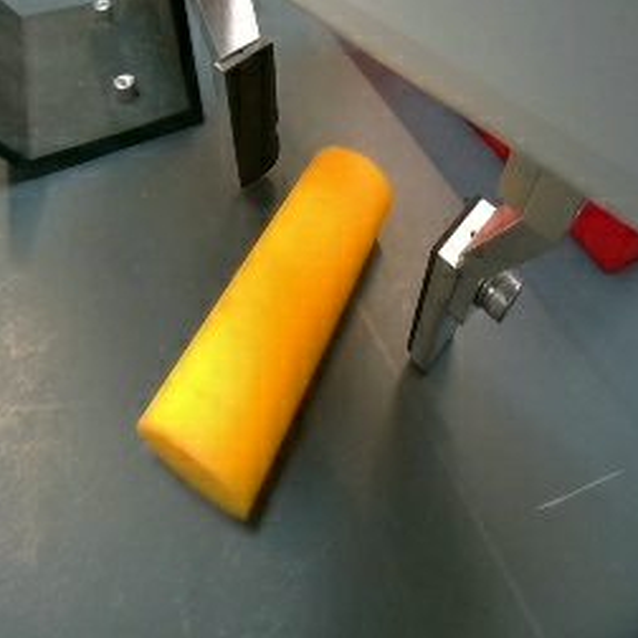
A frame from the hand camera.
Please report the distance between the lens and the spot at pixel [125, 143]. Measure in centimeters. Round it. 18
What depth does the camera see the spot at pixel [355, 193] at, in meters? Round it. 0.14
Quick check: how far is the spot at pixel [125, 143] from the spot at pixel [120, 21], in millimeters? 90
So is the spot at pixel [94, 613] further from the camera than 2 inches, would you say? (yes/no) yes
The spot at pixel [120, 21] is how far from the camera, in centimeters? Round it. 23
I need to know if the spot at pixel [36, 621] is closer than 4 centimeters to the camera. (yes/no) no
